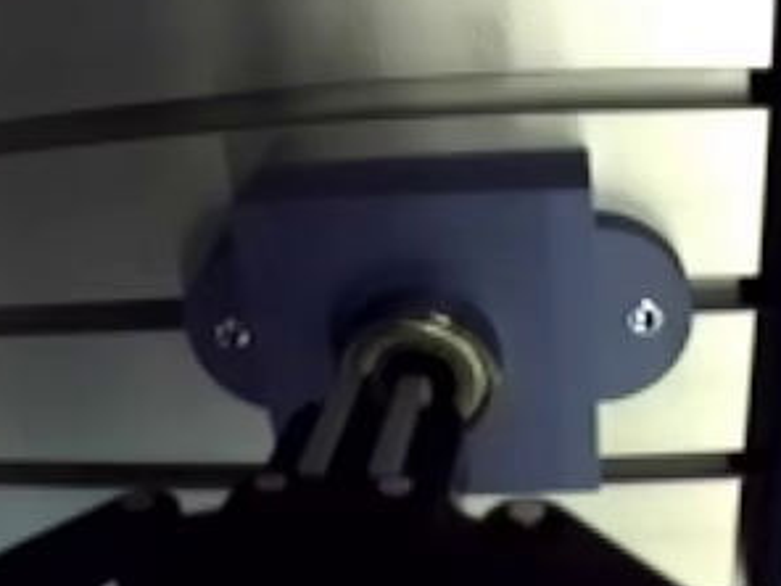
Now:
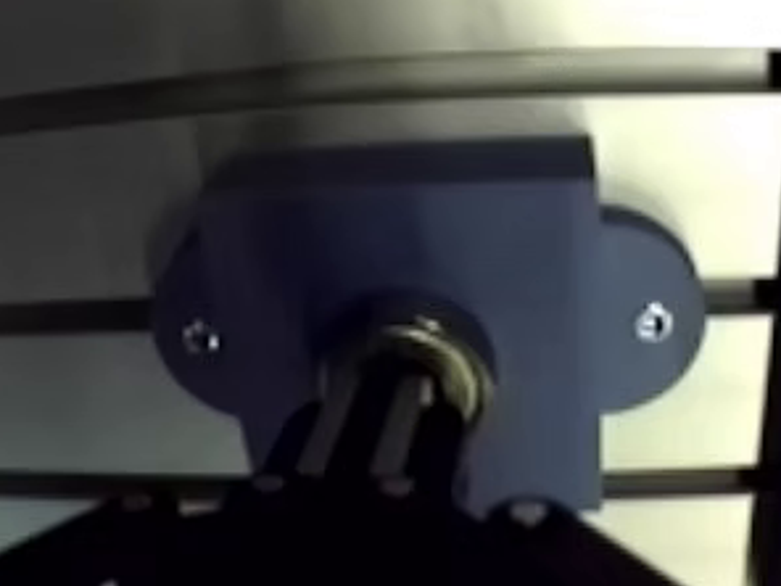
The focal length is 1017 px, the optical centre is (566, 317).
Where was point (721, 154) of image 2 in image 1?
[706, 164]
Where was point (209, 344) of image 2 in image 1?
[239, 340]
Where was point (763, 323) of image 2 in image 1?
[747, 318]
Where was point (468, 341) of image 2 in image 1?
[477, 335]
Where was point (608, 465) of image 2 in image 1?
[605, 450]
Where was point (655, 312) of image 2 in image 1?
[647, 308]
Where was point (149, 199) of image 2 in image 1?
[183, 207]
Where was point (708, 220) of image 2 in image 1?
[695, 224]
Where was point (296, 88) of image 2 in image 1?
[315, 106]
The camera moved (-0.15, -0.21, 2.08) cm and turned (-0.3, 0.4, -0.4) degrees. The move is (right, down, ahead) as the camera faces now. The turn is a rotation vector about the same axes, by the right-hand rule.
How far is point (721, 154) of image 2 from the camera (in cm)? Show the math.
Same point in image 1: (706, 164)
Lens distortion: small
With the camera's turn undone = (706, 164) rotated by (0.3, -0.4, 0.4) degrees = (700, 160)
Parallax in x = 700 - 721 = -21 px
Pixels from centre = 700 - 566 = 134 px
Depth = (focal length · move right - pixels from centre · move ahead) / parallax = (1017 · (-0.15) - 134 · 2.08) / (-21) = (-152.55 - 278.72) / (-21) = -431.27 / (-21) = 20.5 cm
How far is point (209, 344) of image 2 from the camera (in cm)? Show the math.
Same point in image 1: (239, 340)
Lens distortion: too large to triangulate
Depth ≈ 20.9 cm
